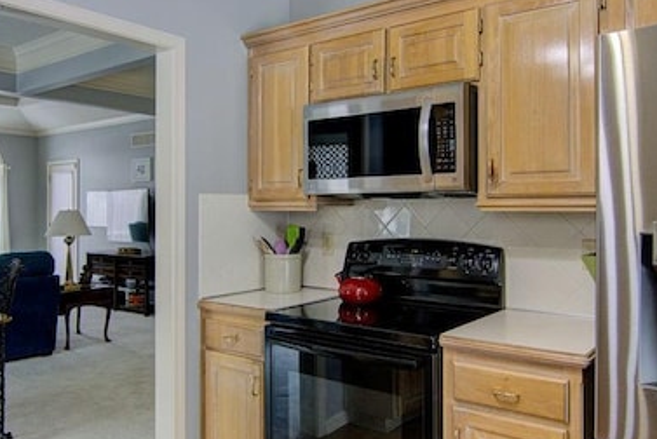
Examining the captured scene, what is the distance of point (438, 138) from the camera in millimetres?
2312

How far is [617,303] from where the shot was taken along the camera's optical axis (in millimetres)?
1512

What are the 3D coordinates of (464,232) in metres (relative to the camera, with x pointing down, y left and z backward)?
(0.06, -0.60, -2.65)

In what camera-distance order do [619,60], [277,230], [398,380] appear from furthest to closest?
[277,230] → [398,380] → [619,60]

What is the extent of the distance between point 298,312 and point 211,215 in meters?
0.73

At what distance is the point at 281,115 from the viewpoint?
289 centimetres

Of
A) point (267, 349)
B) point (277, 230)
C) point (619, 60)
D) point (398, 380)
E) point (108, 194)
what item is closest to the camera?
point (619, 60)

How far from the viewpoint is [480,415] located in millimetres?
1928

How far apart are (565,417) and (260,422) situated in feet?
4.25

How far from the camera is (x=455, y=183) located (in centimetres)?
226

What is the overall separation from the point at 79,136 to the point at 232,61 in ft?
22.1

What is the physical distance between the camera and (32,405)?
13.3ft

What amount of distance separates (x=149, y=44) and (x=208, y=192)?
716 mm

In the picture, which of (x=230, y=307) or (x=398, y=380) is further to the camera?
(x=230, y=307)

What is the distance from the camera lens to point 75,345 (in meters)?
5.91

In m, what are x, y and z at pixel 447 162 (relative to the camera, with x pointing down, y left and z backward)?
(-0.22, -0.45, -2.29)

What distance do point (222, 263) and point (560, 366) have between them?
167 cm

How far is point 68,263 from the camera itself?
21.3ft

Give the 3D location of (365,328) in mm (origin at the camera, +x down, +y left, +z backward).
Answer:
(394, -131, -2134)

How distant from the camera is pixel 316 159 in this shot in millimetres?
2718

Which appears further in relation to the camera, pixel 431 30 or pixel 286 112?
pixel 286 112

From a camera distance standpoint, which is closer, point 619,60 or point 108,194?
point 619,60

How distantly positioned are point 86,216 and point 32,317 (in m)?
3.71
